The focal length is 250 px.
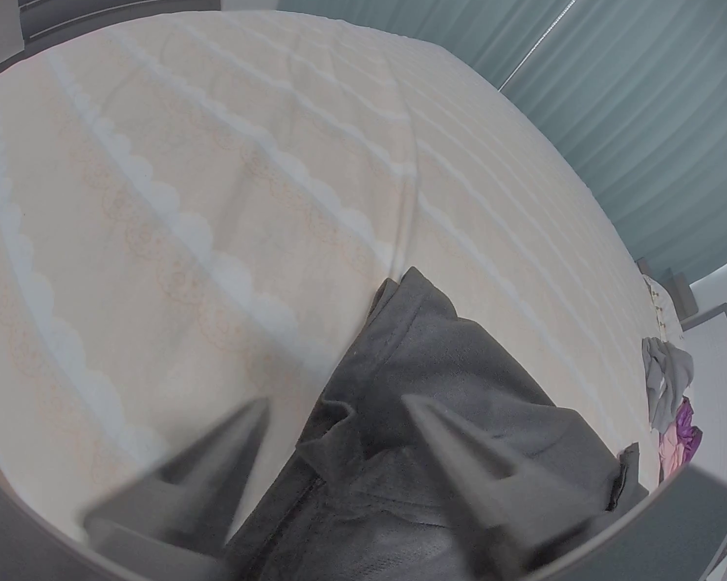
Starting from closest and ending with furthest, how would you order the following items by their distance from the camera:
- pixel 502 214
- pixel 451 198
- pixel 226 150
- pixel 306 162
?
pixel 226 150
pixel 306 162
pixel 451 198
pixel 502 214

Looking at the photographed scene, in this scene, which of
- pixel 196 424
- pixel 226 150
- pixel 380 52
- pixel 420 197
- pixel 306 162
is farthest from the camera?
pixel 380 52

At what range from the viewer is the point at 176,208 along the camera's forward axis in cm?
10.4

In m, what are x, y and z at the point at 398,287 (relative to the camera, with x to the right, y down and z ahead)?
(0.020, -0.002, 0.149)

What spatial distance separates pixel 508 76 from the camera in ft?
3.040

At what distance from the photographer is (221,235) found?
0.112 meters

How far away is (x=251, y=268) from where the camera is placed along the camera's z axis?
114 millimetres

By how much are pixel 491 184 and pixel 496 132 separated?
237 mm

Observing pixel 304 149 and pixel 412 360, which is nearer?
pixel 412 360

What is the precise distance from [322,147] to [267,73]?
12.3 cm

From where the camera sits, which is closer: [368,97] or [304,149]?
[304,149]

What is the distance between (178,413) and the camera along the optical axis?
3.11 inches

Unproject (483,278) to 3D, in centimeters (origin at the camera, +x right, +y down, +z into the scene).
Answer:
(9.5, -0.9, 19.2)

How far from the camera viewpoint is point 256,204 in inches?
4.97

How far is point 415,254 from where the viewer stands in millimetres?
166

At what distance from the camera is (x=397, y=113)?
23.8cm

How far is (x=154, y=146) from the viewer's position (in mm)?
108

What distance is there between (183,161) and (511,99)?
1536 millimetres

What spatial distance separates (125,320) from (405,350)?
13.5 cm

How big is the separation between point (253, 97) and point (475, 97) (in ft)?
1.882

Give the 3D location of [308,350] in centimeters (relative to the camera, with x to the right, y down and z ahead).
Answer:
(-2.5, 2.8, 11.3)

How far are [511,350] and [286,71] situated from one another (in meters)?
0.328

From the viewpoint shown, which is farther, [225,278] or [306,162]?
[306,162]
